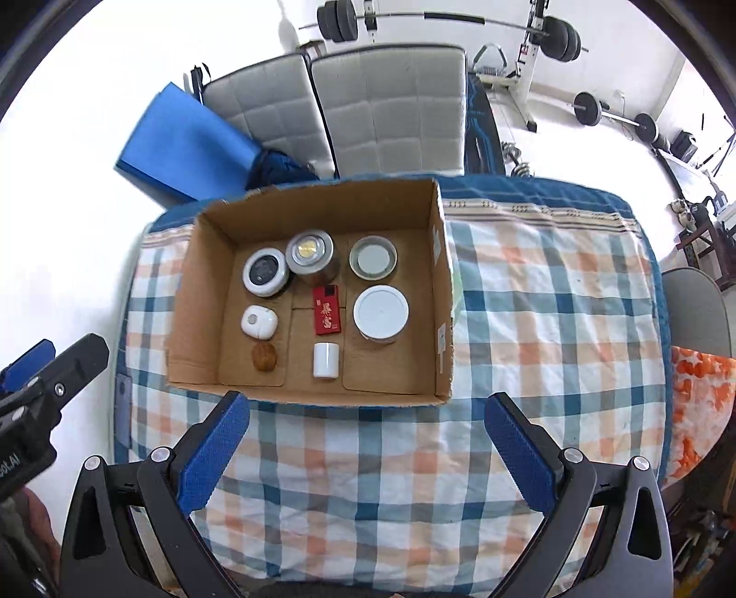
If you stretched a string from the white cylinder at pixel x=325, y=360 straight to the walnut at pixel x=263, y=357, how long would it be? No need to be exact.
87 millimetres.
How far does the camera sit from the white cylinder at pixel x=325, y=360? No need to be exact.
343 millimetres.
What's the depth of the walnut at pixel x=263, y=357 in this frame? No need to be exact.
357 millimetres.
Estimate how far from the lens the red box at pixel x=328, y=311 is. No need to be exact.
377 millimetres.
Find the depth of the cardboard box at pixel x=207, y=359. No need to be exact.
361 millimetres.
